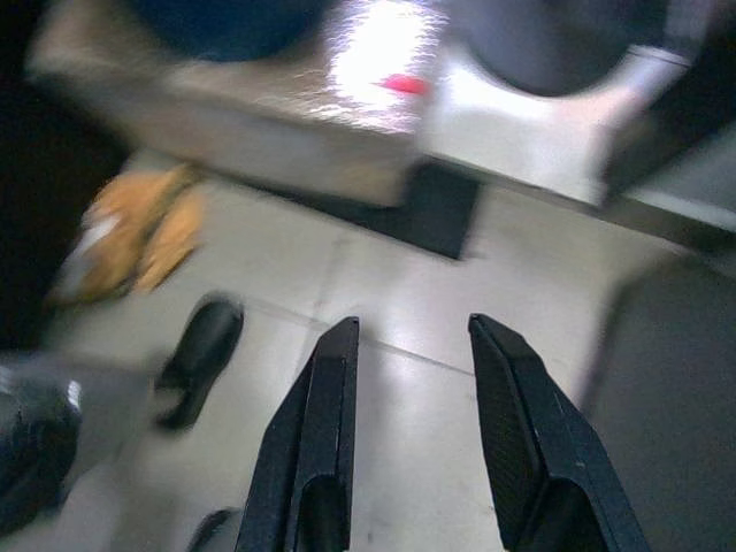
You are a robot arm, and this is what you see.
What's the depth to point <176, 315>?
about 68.9 centimetres

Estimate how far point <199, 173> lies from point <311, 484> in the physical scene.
about 70.3 centimetres

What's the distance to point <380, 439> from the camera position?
about 65.7 centimetres

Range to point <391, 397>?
about 66.8 centimetres

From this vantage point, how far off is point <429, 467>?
about 64.4 centimetres

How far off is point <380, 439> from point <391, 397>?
about 6.1 centimetres

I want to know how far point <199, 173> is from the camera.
about 70.1 centimetres

